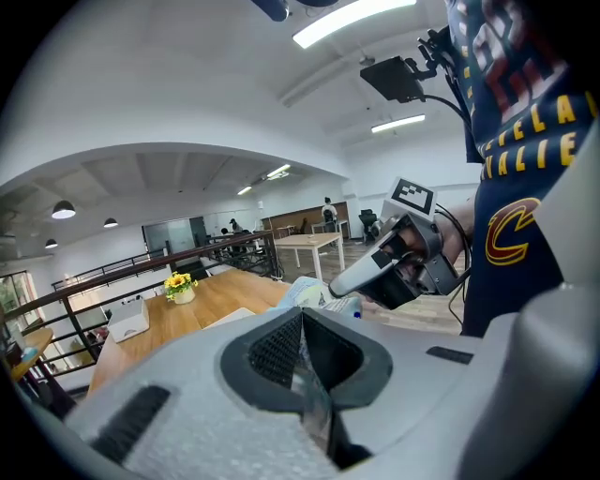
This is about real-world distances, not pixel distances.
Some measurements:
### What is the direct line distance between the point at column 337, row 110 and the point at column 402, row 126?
1.9 metres

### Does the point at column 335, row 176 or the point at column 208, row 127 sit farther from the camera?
The point at column 335, row 176

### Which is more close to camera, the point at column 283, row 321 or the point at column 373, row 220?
The point at column 283, row 321

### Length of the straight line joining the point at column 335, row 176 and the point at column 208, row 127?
3.4 metres

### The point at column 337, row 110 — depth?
2.5 metres

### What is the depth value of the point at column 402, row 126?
2.7 metres

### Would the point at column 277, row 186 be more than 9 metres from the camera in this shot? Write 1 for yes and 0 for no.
0

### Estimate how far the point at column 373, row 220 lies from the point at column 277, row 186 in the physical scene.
4.3 metres

